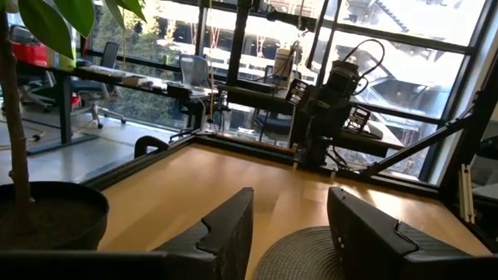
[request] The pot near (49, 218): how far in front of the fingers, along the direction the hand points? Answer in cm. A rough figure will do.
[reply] 11 centimetres.
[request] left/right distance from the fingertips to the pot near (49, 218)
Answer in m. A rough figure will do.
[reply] Left: 0.21 metres.
